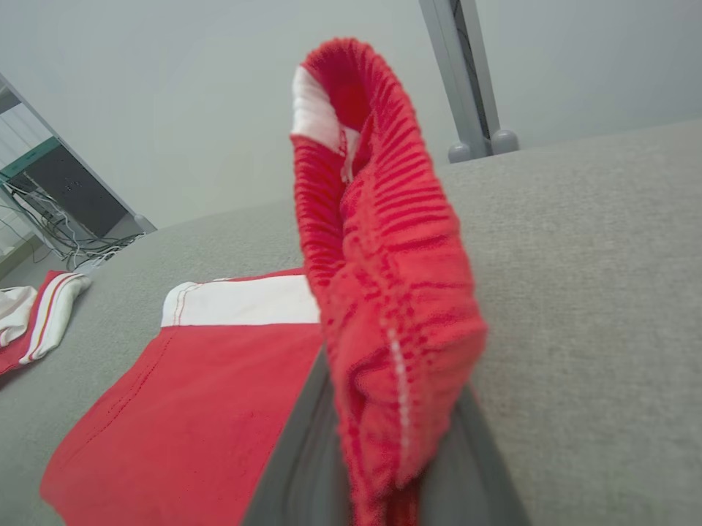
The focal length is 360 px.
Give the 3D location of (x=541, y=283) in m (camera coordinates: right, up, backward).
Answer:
(0.090, -0.010, -0.160)

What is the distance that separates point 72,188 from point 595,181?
224.2 cm

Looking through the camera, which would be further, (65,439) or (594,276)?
(65,439)

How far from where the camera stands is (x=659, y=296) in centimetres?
13.0

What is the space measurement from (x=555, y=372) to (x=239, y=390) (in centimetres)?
14.5

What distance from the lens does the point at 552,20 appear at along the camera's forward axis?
1.338 ft

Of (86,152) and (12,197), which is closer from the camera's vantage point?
(86,152)

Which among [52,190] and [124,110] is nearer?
[124,110]

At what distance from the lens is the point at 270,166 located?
74.4 centimetres

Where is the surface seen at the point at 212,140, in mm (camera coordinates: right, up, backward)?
(-283, 252, -755)

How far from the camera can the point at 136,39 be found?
0.650 metres

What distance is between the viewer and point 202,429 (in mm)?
172

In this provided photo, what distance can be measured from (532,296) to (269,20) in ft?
1.892

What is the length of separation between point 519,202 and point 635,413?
0.456 ft

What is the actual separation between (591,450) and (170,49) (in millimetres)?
791

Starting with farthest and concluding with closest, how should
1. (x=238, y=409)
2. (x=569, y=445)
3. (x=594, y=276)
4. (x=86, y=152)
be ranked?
(x=86, y=152) → (x=238, y=409) → (x=594, y=276) → (x=569, y=445)

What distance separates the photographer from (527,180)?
233 mm

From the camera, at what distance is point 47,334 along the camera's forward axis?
382mm

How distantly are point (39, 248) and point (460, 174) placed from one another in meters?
3.003

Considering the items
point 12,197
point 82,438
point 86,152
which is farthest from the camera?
point 12,197

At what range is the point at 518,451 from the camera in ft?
0.385

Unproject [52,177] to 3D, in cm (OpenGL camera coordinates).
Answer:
(-140.3, 40.5, -177.1)

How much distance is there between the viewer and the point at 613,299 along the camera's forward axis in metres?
0.138
